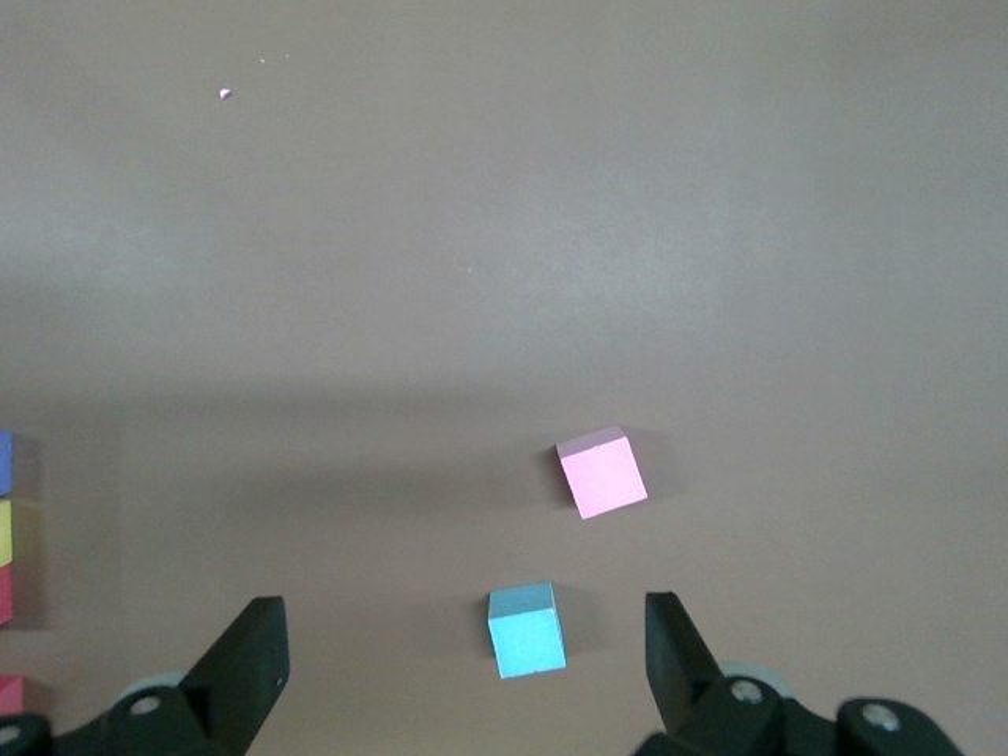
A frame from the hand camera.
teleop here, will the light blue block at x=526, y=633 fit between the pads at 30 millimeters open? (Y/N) N
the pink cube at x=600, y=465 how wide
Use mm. 61 millimeters
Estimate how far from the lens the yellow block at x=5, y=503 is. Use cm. 58.8 centimeters
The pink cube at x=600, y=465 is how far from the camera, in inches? 20.8 inches
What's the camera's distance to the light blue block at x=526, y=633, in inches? 21.6 inches
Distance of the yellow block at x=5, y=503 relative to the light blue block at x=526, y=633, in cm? 51.9 centimeters
